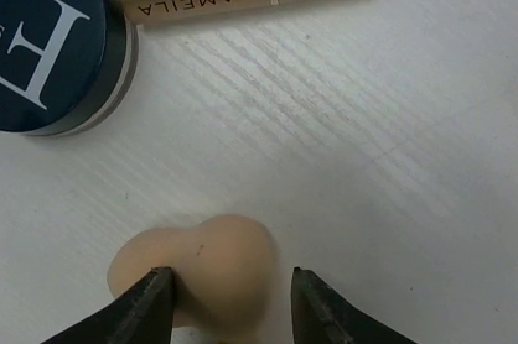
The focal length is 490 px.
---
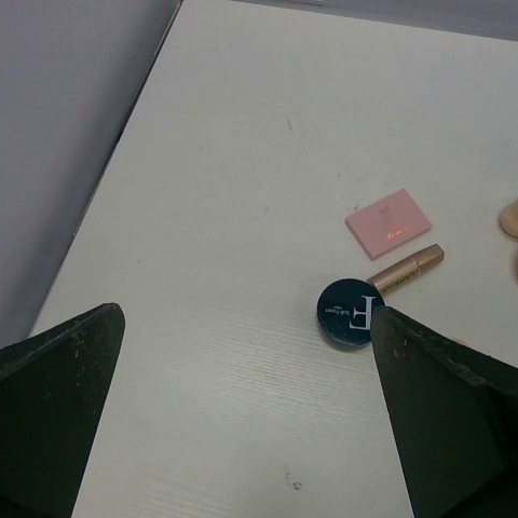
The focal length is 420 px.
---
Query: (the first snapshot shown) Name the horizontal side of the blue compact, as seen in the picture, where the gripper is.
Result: right
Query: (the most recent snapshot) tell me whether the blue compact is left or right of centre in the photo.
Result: right
